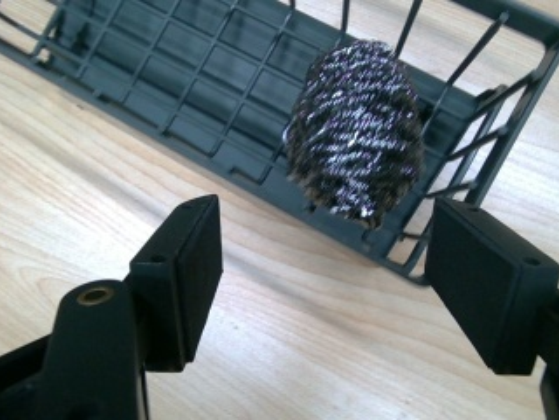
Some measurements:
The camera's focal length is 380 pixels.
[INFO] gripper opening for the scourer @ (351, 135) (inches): 1.9
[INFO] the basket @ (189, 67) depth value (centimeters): 20.4
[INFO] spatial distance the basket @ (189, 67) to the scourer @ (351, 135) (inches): 4.7
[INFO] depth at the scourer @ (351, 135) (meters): 0.126
